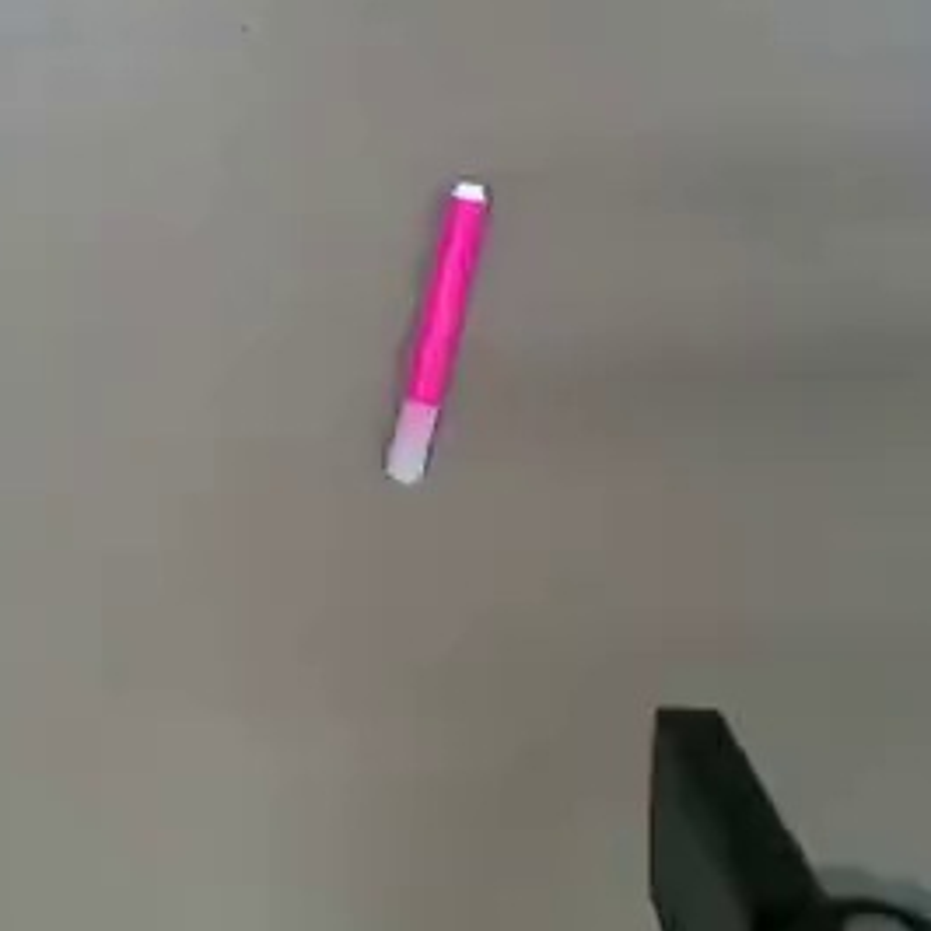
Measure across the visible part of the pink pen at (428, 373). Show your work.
Physical size: about 13.3 cm
Opposite edges: (404, 480), (472, 183)
Size in the image = sqrt((472 - 404)^2 + (480 - 183)^2) = 305 px
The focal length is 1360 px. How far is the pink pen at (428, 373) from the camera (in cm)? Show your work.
Depth = focal length * physical size / size in the image = 1360 * 13.3 / 305 = 59.3 cm
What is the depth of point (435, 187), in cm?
58.2
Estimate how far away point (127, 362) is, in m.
0.60
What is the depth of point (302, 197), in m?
0.58
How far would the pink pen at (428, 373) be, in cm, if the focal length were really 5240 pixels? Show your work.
Depth = focal length * physical size / size in the image = 5240 * 13.3 / 305 = 228.5 cm
